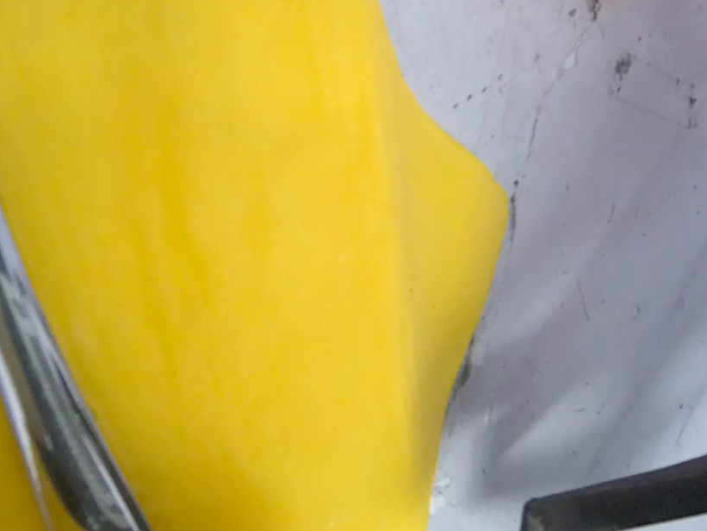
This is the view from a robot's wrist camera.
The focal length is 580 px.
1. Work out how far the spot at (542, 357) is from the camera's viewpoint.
Approximately 0.166 meters.
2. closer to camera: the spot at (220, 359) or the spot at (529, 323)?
The spot at (220, 359).
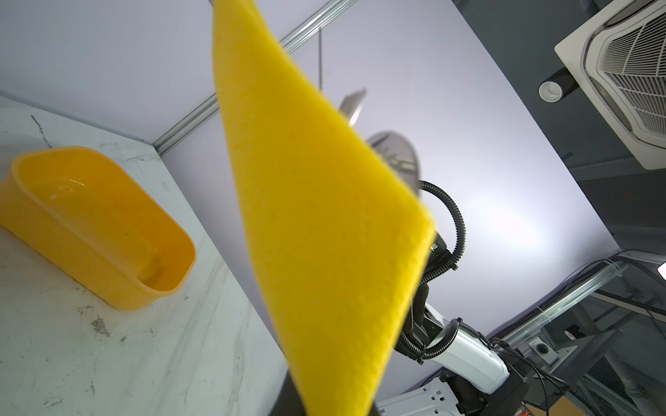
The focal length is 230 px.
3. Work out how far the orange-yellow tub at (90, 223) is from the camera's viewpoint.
Approximately 0.375 meters.
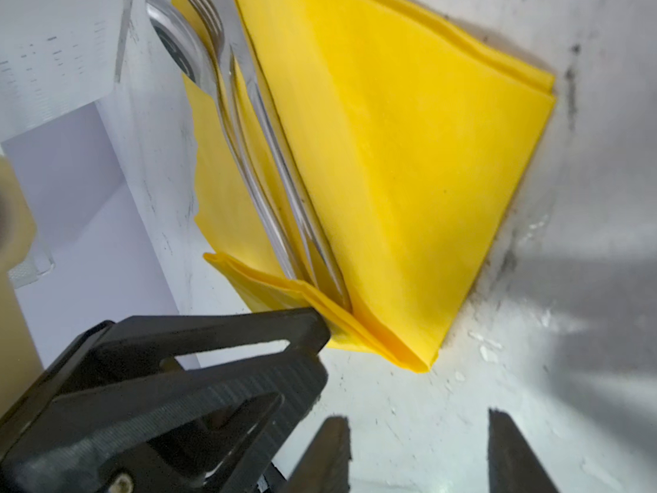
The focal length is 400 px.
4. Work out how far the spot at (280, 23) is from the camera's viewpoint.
Approximately 0.119 meters.
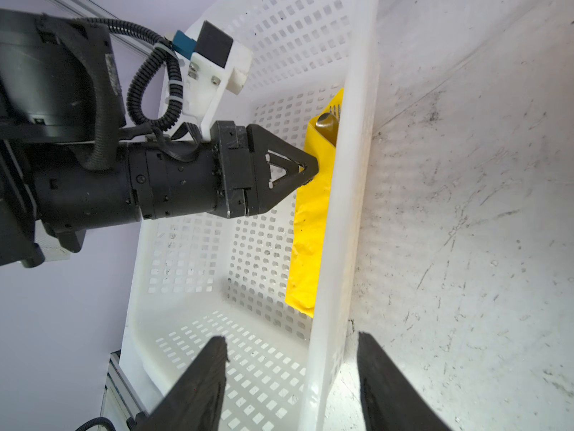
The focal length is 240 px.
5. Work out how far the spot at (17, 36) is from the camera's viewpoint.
Approximately 0.106 meters.
